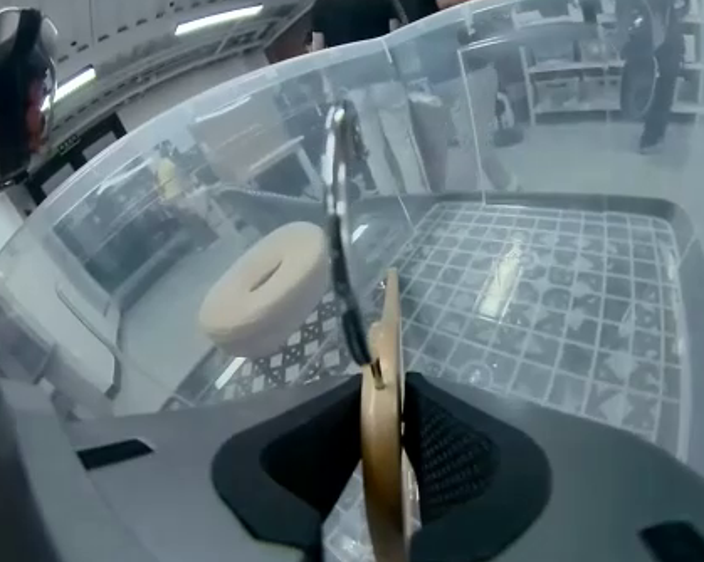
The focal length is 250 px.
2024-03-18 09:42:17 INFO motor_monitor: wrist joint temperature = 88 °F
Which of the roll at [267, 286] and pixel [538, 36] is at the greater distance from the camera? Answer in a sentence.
Ranking the roll at [267, 286] and pixel [538, 36] by depth, the farther comes out as the roll at [267, 286].
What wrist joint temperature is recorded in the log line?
88 °F
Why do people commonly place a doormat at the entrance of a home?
A doormat allows people to wipe dirt and moisture from their shoes before entering.
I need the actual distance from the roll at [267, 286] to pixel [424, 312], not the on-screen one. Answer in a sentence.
The estimated distance from pixel [424, 312] to the roll at [267, 286] is 8.1in.
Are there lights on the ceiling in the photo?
Yes, there are.
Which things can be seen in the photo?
Gripper, beige ring-shaped object, metal ring, clear plastic bin, people, shelves, ceiling lights
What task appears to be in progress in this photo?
Handling an item over a clear bin
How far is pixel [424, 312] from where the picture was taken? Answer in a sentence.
By my estimate, pixel [424, 312] is 11.7in from the camera.
